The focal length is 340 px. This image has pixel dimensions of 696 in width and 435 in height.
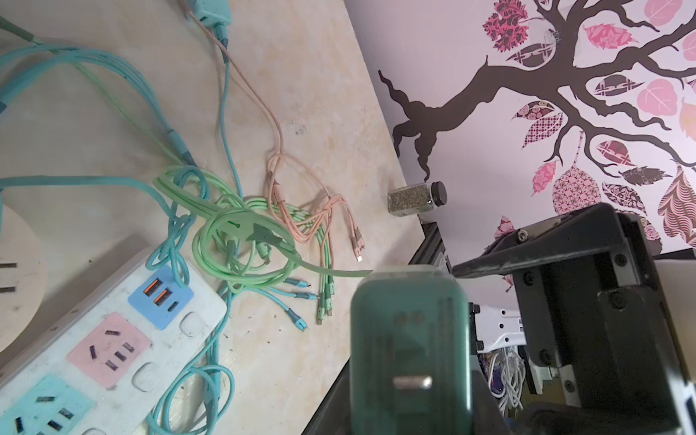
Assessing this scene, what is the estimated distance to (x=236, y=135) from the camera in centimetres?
40.4

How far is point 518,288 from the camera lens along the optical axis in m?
0.187

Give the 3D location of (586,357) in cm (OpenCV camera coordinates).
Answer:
(12.5, 6.9, 16.0)

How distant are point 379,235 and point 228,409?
0.340 meters

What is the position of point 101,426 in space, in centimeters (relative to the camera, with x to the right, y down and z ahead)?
(-15.2, 12.3, 25.0)

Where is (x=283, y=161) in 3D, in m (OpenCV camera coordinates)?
(-0.079, -0.068, 0.452)

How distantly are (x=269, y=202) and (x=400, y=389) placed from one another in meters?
0.360

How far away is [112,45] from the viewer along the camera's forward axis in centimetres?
32.1

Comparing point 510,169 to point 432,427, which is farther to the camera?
point 510,169

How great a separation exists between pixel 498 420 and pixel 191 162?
0.345m

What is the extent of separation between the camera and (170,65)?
0.357 m

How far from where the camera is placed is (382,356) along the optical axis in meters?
0.072

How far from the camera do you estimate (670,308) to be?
0.440 ft

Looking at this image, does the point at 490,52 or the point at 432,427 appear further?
the point at 490,52

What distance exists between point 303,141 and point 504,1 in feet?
1.455

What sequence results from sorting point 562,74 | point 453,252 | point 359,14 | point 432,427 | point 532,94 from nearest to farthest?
point 432,427
point 562,74
point 532,94
point 359,14
point 453,252

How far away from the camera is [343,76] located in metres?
0.600

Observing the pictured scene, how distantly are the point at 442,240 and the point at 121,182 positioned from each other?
66.4cm

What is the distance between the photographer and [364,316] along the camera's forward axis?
0.073 metres

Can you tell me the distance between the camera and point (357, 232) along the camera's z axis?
542 millimetres

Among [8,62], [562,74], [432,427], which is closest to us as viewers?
[432,427]

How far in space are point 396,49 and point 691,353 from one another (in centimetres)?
69.3

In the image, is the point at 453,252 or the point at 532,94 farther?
the point at 453,252
